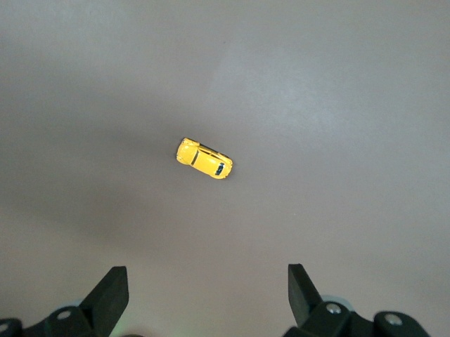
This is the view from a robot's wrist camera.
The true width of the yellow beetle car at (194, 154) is 4.4 cm.
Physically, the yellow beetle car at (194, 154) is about 10.4 cm in length.
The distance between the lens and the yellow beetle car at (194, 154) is 48.9 cm.
